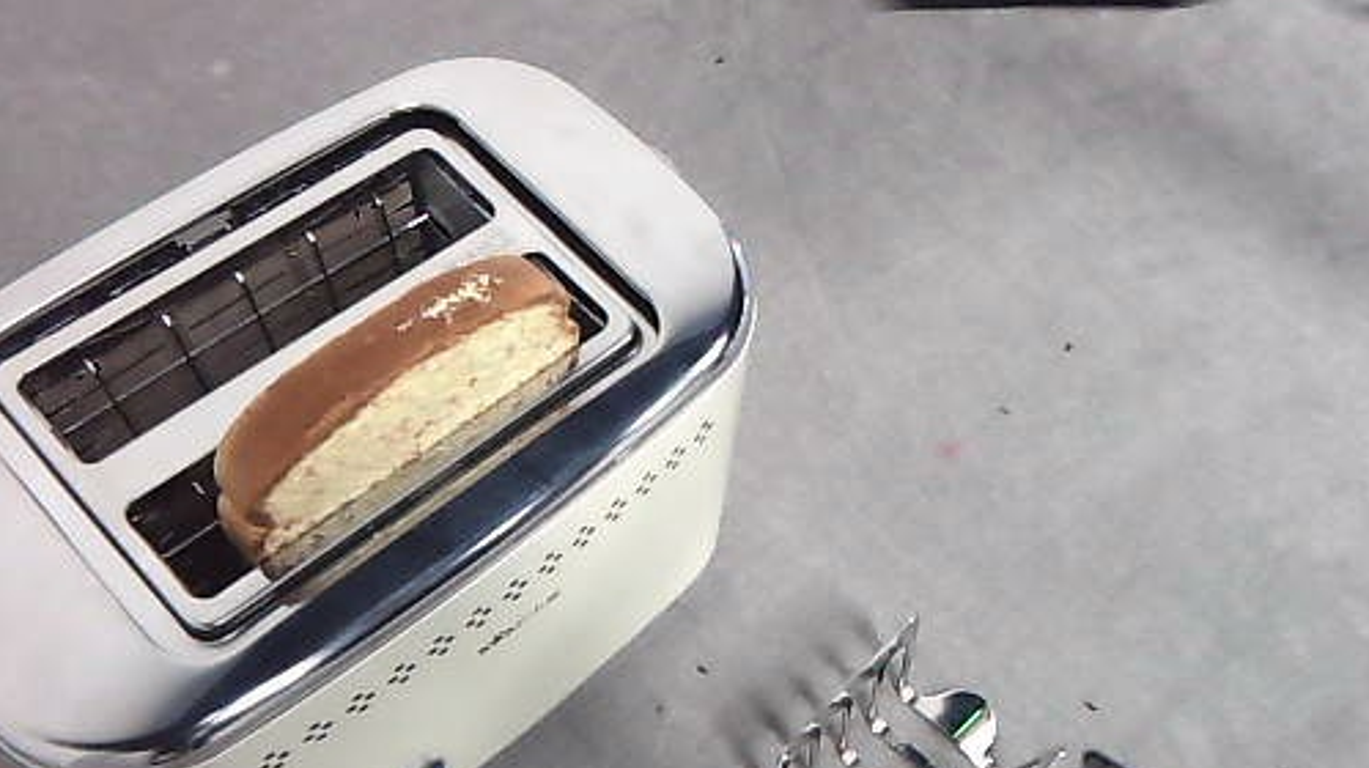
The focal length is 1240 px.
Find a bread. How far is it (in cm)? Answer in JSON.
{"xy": [396, 396], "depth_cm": 30.9}
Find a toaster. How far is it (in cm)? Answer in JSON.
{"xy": [212, 703], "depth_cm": 31.6}
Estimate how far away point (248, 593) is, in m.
0.327
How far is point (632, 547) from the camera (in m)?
0.423
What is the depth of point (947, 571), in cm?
55.4
